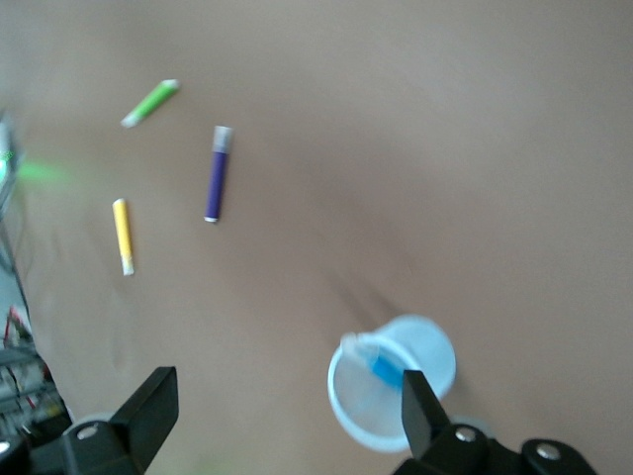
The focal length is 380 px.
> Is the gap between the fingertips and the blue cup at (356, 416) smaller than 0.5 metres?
yes
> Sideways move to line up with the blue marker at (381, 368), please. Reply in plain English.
0.065 metres to the right to line up with the blue marker at (381, 368).
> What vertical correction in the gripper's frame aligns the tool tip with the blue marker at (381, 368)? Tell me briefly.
Shift 0.069 metres down.
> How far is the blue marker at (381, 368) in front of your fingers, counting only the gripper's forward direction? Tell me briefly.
Roughly 0.154 metres ahead of the tips.
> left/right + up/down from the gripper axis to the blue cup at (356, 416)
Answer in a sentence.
The gripper should go 0.045 metres to the right and 0.115 metres down.
